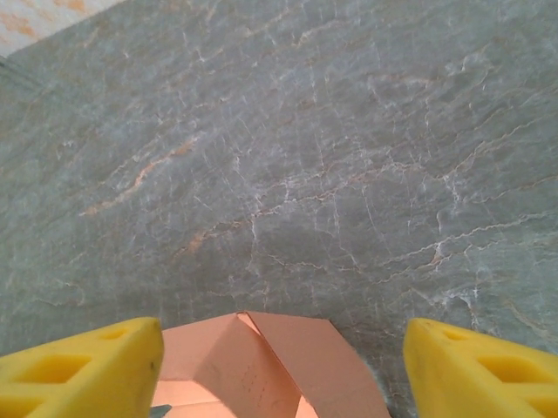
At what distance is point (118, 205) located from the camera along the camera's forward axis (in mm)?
366

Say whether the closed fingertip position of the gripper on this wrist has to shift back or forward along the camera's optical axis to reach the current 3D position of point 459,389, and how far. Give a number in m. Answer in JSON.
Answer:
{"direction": "back", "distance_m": 0.027}

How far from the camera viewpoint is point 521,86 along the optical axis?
21.0 centimetres

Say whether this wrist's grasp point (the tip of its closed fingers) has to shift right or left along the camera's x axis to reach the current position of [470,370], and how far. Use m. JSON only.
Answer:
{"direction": "right", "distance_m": 0.035}

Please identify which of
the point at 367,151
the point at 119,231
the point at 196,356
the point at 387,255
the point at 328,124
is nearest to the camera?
the point at 196,356

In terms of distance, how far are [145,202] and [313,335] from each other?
0.778 feet

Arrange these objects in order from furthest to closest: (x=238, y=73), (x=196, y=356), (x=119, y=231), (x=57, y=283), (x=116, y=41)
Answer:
(x=116, y=41) → (x=57, y=283) → (x=119, y=231) → (x=238, y=73) → (x=196, y=356)

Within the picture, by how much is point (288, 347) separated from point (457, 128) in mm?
175

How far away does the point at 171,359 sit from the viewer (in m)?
0.134

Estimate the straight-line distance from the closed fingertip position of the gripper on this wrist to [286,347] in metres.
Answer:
0.065

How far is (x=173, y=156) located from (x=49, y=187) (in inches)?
8.69

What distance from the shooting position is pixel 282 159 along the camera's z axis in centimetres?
28.1

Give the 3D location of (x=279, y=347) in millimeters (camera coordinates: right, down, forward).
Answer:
(-1, 61, 147)

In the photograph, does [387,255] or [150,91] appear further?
[150,91]

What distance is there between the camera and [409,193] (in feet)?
0.742

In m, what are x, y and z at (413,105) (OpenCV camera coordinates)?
(0.093, -0.071, 0.240)

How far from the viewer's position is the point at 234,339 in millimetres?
138

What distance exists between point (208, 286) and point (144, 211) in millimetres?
118

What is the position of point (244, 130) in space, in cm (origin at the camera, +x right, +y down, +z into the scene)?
(-3.4, -6.9, 30.9)

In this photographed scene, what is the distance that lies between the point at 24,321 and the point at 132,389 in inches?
16.64

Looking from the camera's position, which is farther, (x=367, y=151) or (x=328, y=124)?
(x=328, y=124)

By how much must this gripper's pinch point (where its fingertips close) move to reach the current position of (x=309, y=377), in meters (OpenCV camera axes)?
(0.012, 0.040, 0.055)

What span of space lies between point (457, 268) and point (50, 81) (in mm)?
611

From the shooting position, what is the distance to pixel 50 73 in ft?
1.744

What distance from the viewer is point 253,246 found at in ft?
0.894

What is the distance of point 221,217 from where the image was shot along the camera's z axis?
0.295m

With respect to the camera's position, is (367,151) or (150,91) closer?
(367,151)
